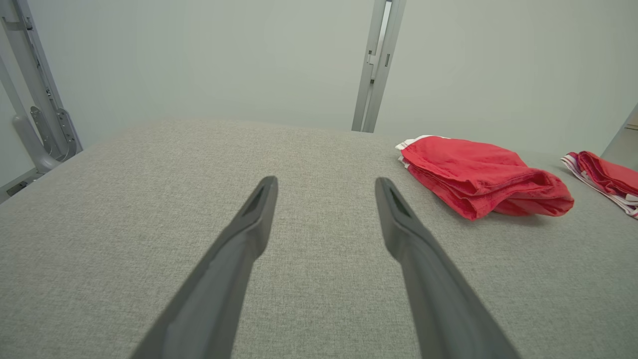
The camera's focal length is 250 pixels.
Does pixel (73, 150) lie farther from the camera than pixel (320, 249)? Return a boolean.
True
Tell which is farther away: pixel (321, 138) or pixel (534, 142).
Pixel (534, 142).
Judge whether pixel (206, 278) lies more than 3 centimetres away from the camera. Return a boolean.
True
